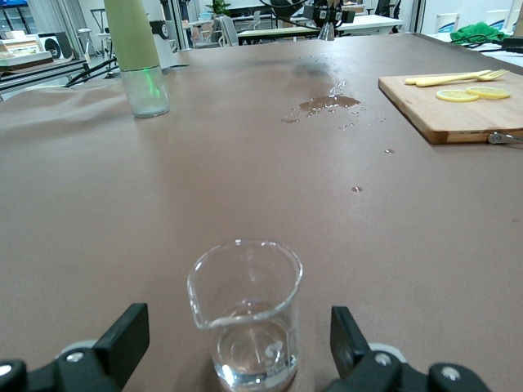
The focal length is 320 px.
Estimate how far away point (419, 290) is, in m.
0.190
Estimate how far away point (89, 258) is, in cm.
24.1
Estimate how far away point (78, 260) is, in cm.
24.0
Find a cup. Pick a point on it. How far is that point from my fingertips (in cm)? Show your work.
Where the fingertips would meet: pixel (242, 312), depth ≈ 16.4 cm
Cup: pixel (243, 282), depth ≈ 20.6 cm
Ahead = object depth - fingertip depth = 20.6 - 16.4 = 4.2 cm
Right of the fingertips ≈ -0.2 cm
Down from the fingertips ≈ -0.4 cm
Distance = sqrt(ahead^2 + right^2 + down^2) = sqrt(4.2^2 + (-0.2)^2 + (-0.4)^2) = 4.2 cm
